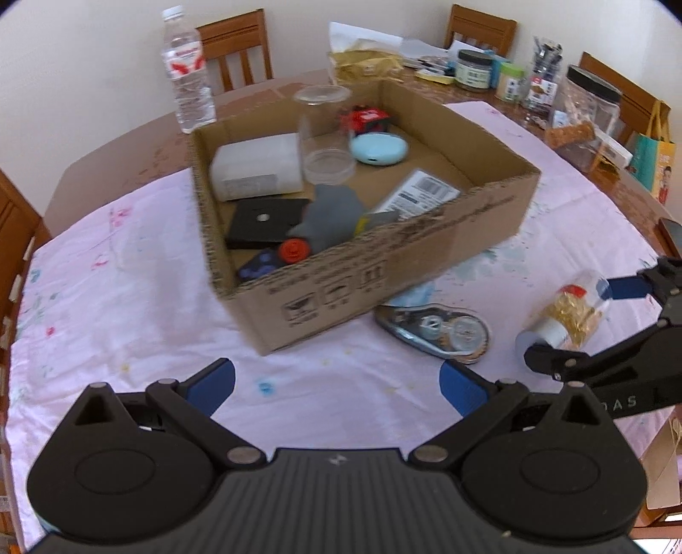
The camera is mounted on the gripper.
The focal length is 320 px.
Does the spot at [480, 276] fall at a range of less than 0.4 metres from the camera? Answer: Yes
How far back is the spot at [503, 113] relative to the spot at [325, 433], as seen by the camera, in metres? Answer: It's 0.260 metres deeper.
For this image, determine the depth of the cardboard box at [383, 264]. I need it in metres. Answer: Close to 0.195 metres.
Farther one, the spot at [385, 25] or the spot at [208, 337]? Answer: I think the spot at [385, 25].
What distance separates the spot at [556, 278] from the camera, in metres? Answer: Close to 0.241 metres.
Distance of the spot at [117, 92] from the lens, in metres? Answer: Roughly 0.822 metres.
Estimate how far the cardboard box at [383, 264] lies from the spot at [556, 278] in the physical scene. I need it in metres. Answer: Estimated: 0.178 metres.
